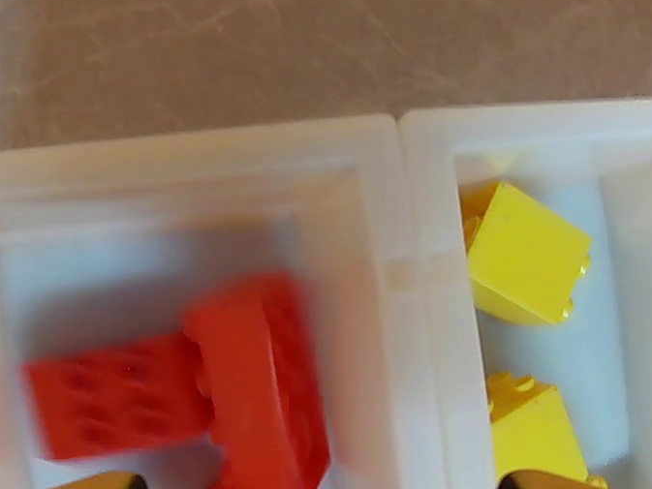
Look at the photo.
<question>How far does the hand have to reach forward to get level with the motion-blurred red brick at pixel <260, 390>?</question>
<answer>5.9 centimeters</answer>
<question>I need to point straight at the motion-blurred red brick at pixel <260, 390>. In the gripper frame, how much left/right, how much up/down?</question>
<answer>0.4 centimeters left / 4.3 centimeters down</answer>
